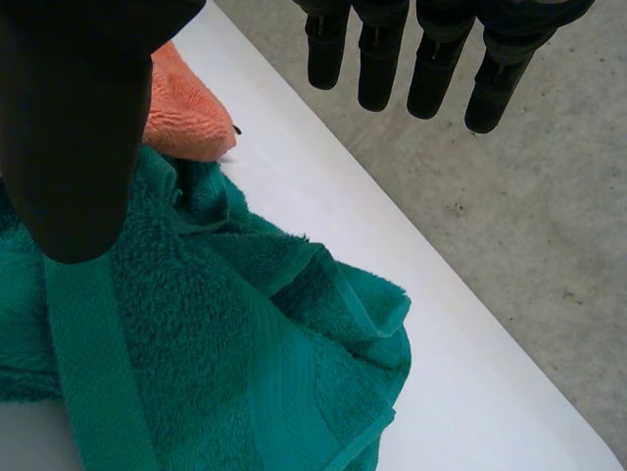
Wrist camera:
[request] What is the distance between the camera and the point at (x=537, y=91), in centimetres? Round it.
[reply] approx. 55 cm
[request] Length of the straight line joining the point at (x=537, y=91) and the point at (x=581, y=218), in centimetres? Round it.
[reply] approx. 19 cm
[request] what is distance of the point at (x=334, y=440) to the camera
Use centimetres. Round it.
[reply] approx. 19 cm
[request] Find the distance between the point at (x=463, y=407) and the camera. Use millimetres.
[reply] approx. 357 mm
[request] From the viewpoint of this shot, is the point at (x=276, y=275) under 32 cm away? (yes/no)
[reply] yes
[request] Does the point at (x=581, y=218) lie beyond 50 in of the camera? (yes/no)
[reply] no
